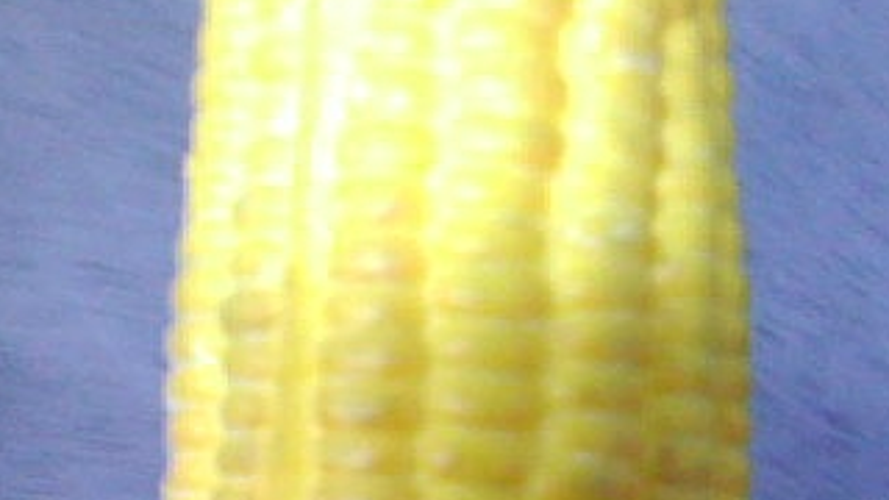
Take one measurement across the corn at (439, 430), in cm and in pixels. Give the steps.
True size ≈ 4.3 cm
Edge pixels: (170, 430), (745, 430)
Size in the image = 745 - 170 = 575 px
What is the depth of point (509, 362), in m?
0.09
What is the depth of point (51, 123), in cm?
34.1
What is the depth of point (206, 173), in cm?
10.1
